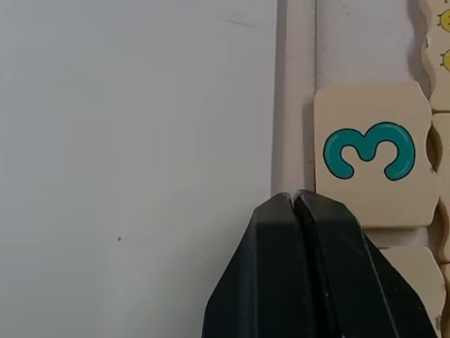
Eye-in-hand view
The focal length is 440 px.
Question: I'm curious how wide the tile seen at (373, 167) is.
Answer: 1.0 inches

